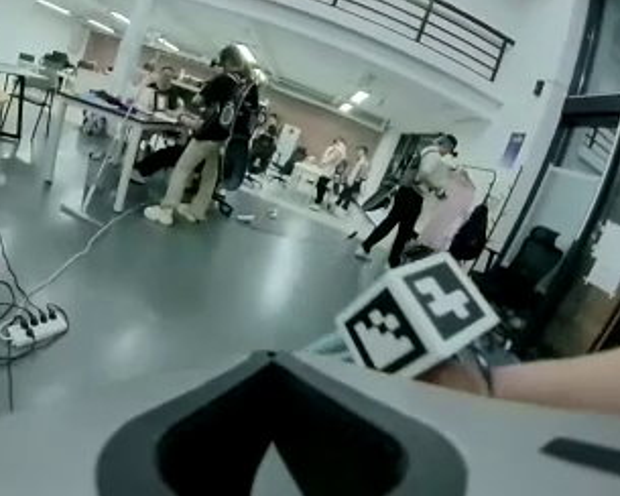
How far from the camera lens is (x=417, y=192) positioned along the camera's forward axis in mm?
3388

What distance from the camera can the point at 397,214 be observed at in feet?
11.875

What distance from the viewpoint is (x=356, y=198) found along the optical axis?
637.5 centimetres

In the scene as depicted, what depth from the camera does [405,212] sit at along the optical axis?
357.7 centimetres

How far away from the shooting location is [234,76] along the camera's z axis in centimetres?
211.9

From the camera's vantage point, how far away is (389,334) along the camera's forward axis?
0.729ft

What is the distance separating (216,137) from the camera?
2314mm

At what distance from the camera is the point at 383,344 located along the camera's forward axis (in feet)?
0.736
